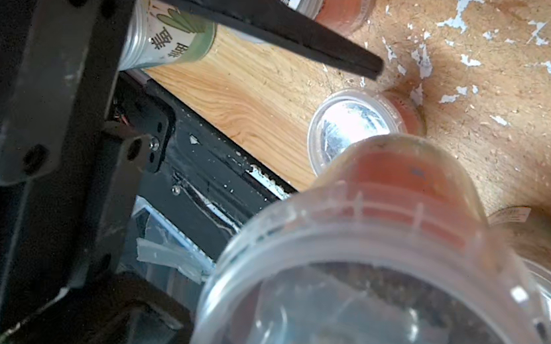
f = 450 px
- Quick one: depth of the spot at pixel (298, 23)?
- 124 millimeters.
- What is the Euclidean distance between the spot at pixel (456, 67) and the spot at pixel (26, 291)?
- 255 millimeters.
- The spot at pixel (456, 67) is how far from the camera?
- 284 millimeters.
